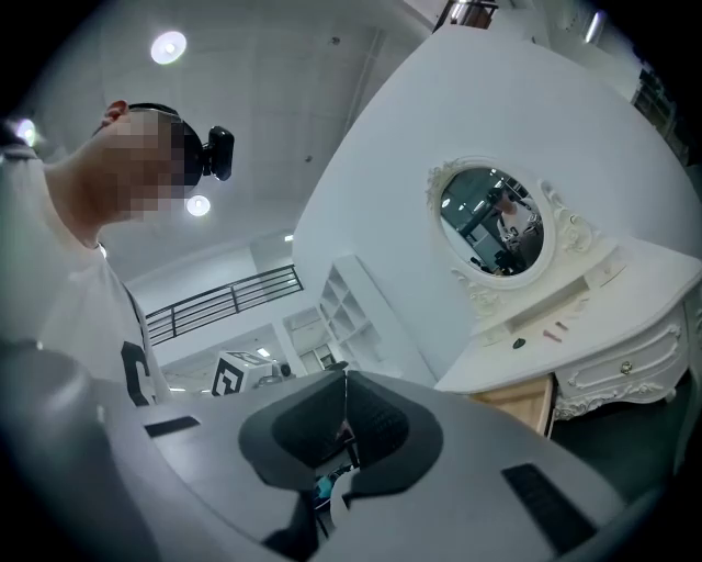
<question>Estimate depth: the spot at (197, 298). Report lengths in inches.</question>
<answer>Roughly 116.0 inches from the viewpoint.</answer>
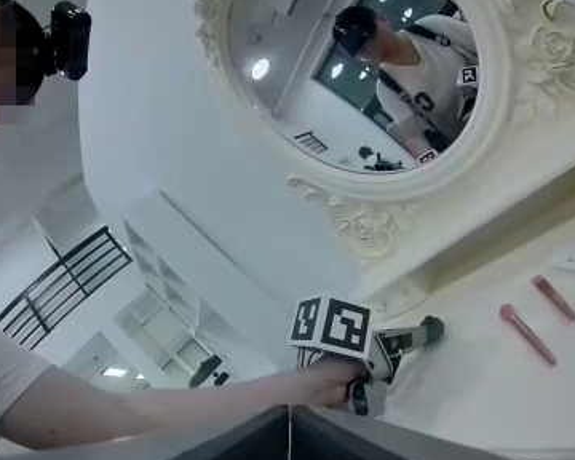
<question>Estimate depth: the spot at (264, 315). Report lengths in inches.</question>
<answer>Roughly 44.0 inches from the viewpoint.</answer>
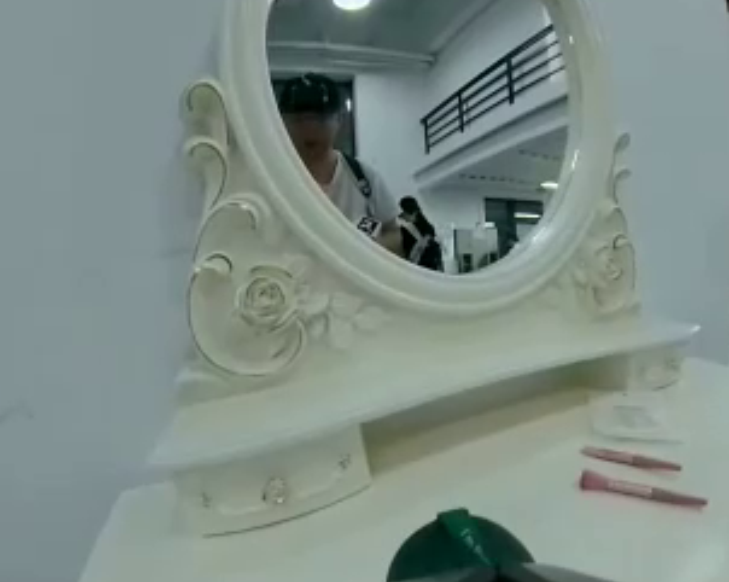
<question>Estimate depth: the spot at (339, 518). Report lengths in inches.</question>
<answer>Roughly 11.8 inches from the viewpoint.</answer>
